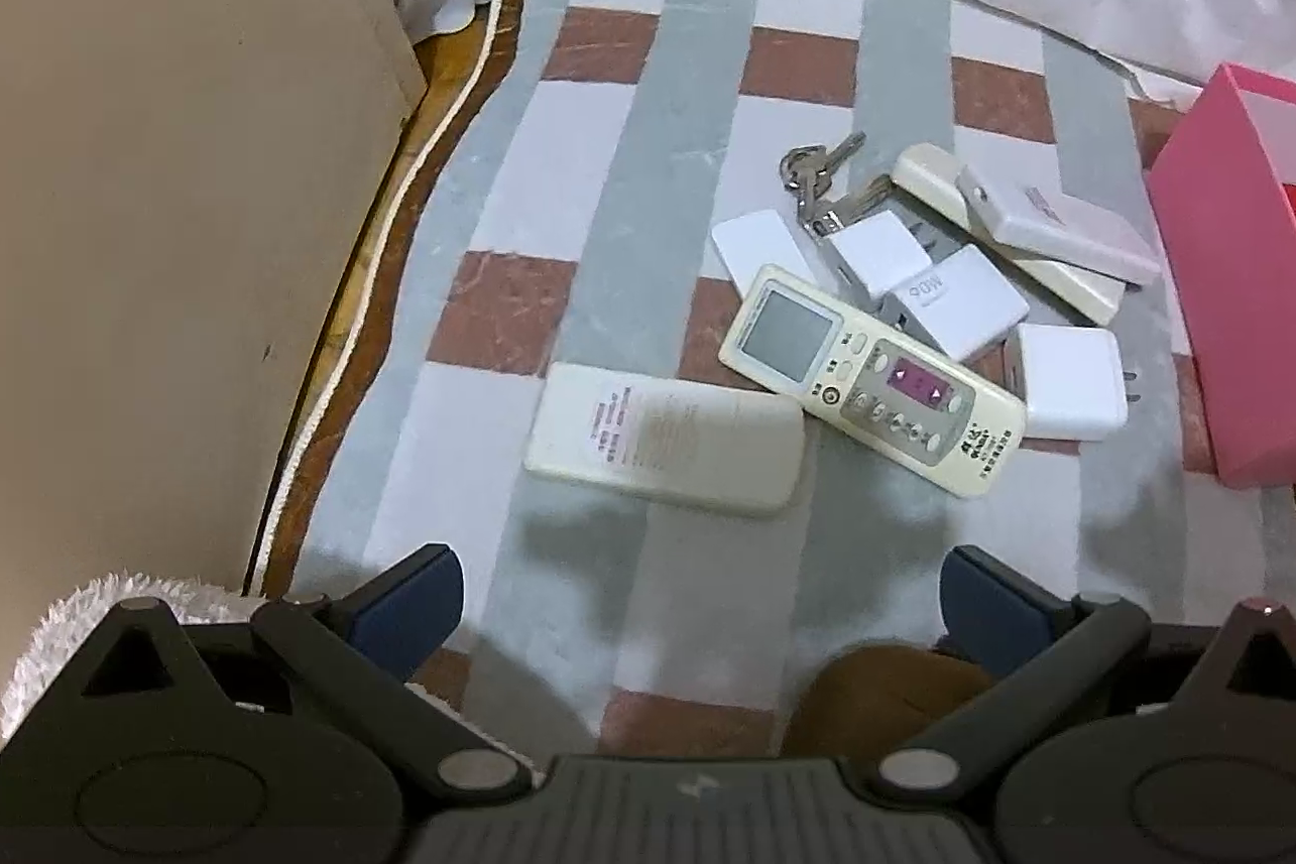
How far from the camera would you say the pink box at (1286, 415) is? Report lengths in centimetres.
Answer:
27.1 cm.
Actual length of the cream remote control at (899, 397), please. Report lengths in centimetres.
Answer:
14.1 cm.
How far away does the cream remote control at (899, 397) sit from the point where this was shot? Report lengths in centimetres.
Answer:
32.9 cm.
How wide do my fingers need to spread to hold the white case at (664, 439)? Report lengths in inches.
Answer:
2.2 in.
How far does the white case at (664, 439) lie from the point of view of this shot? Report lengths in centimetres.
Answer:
33.6 cm.
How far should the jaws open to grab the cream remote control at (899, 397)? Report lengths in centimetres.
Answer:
5.2 cm.
